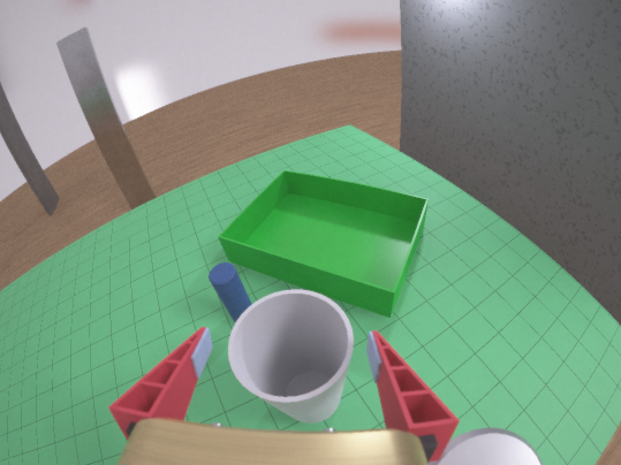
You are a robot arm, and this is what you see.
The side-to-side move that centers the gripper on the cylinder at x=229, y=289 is 6.0 cm left.
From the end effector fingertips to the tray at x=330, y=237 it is 23.3 cm.
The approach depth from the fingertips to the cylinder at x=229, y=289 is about 10.5 cm.
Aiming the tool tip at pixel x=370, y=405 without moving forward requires 6.4 cm right and 10.4 cm down.
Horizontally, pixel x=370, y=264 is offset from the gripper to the right.
